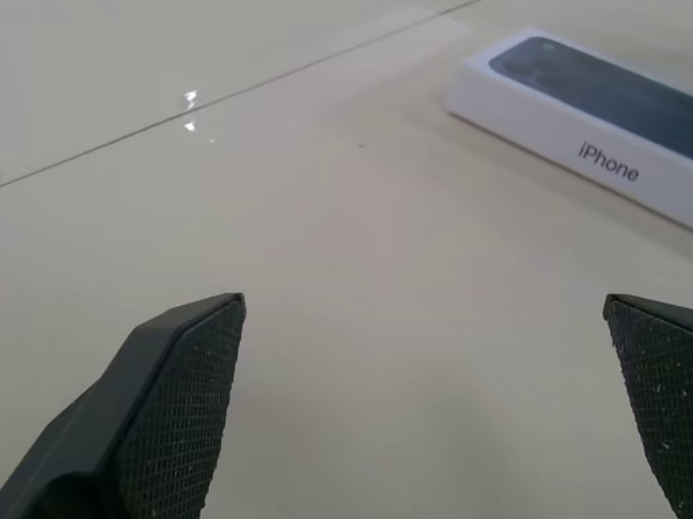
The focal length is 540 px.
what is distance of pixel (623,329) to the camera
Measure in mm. 92 mm
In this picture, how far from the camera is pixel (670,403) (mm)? 77 mm
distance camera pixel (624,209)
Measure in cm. 23.9 cm
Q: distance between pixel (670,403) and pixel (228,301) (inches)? 2.9 in
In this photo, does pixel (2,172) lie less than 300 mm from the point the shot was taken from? yep
